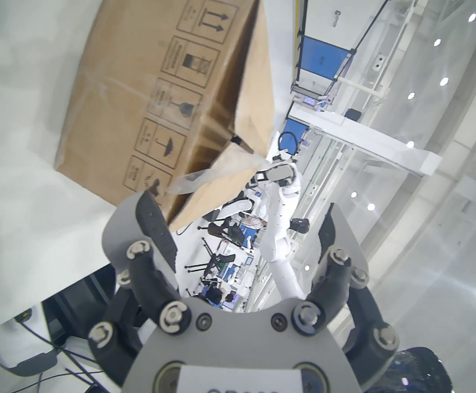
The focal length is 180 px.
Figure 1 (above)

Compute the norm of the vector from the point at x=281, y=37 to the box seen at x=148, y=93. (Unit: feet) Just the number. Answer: 10.9
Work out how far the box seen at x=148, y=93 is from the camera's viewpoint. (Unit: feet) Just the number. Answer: 0.5
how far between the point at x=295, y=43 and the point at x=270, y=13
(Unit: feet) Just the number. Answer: 6.6
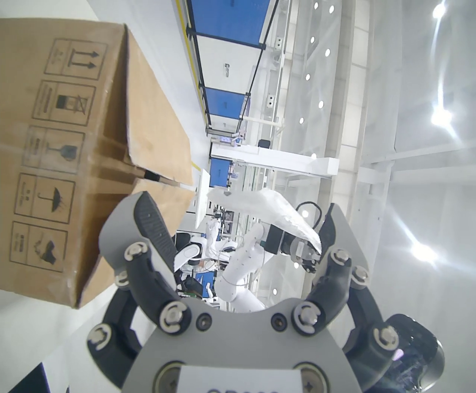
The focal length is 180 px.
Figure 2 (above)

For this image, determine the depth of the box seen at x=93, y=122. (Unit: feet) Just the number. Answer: 0.4
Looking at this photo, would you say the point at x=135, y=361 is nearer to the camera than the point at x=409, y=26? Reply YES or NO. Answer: YES
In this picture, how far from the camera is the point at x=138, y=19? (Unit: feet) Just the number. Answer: 4.2
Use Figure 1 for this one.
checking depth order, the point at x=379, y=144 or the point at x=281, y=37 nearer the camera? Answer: point at x=281, y=37
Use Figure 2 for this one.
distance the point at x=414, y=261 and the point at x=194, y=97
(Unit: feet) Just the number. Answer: 18.7
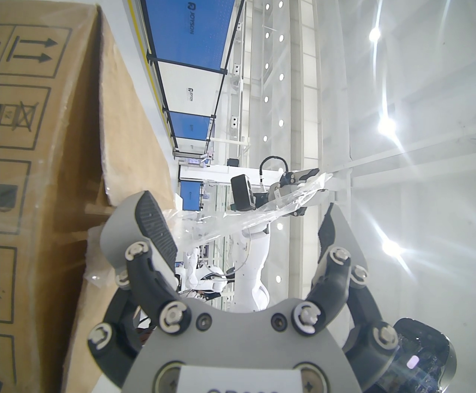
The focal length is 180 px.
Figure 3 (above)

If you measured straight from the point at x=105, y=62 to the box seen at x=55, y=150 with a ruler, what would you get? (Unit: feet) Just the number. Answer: 0.2
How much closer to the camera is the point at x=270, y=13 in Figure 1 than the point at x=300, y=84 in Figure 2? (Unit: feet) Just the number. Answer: 15.7
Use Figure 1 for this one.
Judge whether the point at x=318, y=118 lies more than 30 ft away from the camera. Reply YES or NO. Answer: NO
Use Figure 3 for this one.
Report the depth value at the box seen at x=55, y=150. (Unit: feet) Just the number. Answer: 0.3
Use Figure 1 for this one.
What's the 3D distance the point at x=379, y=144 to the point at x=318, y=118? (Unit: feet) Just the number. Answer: 6.2
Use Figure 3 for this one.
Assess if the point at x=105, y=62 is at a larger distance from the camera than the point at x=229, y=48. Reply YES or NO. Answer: NO
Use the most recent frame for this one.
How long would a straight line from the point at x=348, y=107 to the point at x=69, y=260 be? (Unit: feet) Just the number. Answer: 19.8
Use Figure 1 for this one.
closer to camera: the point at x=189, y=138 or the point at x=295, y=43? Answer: point at x=189, y=138
